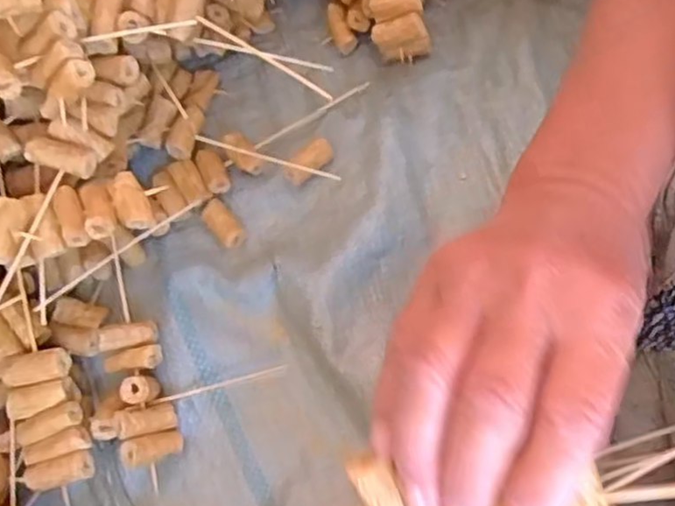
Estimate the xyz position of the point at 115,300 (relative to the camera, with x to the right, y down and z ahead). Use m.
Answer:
(-0.165, 0.037, 0.535)

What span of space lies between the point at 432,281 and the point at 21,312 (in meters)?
0.344

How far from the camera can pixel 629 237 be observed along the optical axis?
249 mm

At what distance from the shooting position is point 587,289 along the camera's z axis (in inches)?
8.49

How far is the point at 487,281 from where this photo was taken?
0.226m

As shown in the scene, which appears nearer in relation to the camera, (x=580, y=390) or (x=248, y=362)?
(x=580, y=390)

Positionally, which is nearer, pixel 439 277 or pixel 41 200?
pixel 439 277

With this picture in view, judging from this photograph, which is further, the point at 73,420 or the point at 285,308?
the point at 285,308

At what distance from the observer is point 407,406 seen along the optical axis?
222 mm

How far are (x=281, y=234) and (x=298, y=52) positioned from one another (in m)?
0.169

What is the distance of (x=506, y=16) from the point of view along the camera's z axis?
0.590 metres

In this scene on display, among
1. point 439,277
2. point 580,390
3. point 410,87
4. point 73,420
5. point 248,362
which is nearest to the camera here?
point 580,390

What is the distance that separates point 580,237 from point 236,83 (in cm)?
42.4

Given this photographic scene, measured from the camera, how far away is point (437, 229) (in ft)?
1.719

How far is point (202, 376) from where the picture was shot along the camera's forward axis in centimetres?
50.3

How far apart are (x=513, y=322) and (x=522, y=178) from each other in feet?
0.304

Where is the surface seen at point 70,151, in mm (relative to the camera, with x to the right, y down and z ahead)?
(-170, -64, 471)

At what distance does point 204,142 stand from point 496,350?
39.9 centimetres

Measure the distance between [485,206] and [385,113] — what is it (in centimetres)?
10.8

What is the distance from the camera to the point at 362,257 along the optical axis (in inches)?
19.74

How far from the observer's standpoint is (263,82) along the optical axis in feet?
1.991

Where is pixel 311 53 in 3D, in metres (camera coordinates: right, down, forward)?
(-0.021, -0.167, 0.609)

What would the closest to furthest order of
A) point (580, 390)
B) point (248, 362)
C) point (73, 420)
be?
point (580, 390), point (73, 420), point (248, 362)
